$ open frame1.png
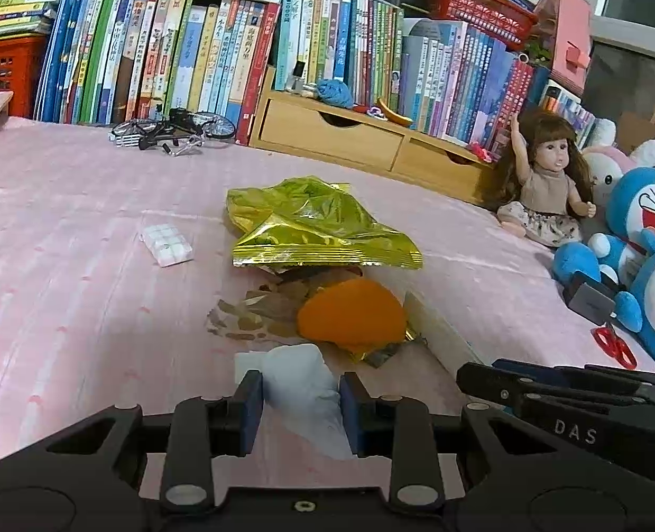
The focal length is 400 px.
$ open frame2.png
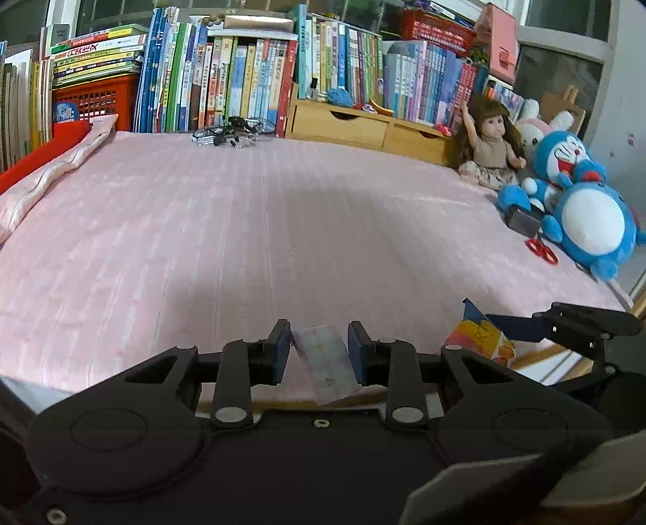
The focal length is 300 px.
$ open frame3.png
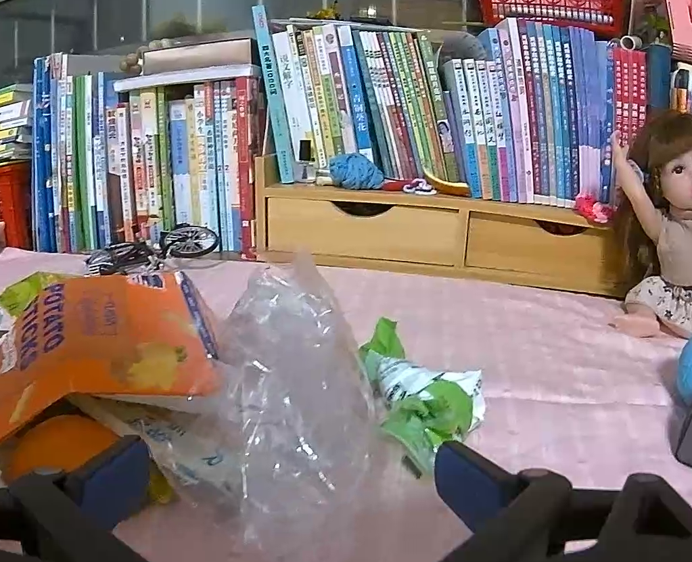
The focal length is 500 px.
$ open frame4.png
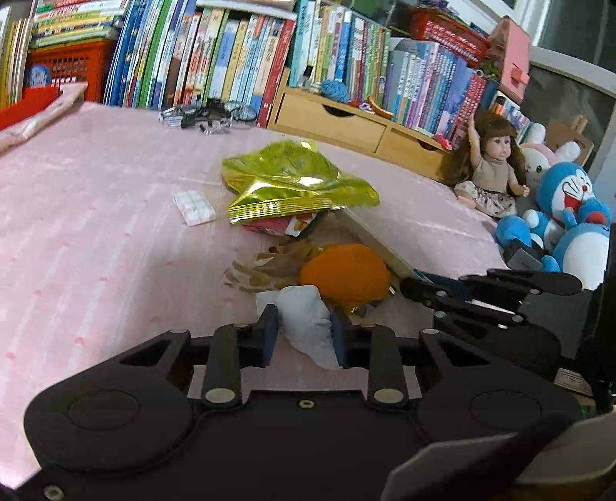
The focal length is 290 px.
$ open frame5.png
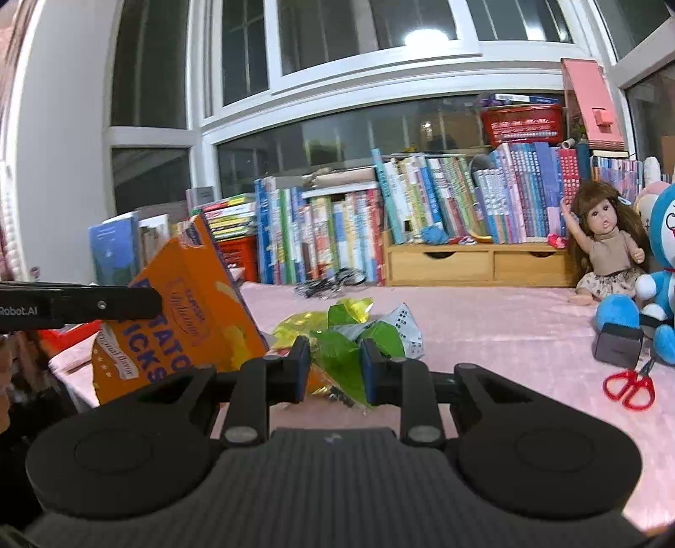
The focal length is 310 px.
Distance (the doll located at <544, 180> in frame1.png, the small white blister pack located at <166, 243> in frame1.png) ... 0.630m
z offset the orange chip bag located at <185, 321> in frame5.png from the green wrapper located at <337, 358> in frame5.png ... 0.062m
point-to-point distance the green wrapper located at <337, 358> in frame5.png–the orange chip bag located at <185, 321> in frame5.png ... 0.120m
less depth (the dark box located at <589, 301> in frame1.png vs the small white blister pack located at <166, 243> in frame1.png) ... the small white blister pack
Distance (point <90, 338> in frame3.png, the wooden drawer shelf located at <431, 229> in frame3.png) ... 0.438m
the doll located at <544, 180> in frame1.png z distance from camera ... 0.619m
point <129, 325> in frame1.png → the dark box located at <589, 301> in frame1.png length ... 0.505m
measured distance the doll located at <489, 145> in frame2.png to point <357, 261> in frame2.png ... 0.596m
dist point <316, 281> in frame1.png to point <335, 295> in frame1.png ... 0.026m
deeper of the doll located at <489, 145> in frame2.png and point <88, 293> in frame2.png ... the doll located at <489, 145> in frame2.png
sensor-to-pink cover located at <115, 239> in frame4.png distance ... 0.185m
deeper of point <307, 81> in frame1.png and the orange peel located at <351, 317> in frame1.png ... point <307, 81> in frame1.png
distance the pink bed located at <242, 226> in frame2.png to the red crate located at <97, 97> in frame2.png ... 0.540m
